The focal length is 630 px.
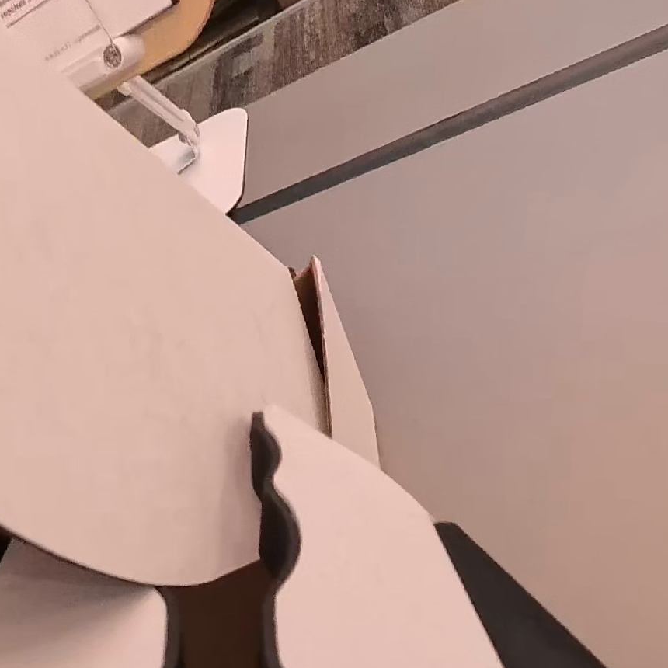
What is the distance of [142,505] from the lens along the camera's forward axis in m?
0.089

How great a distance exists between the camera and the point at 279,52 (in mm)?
2550

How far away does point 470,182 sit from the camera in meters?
0.430

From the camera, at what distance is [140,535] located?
3.37 inches

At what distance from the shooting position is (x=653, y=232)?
0.351 m

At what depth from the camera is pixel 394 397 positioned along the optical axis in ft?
1.094

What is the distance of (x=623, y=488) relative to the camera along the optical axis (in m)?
0.264

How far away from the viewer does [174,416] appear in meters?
0.108

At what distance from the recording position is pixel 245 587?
0.280 meters
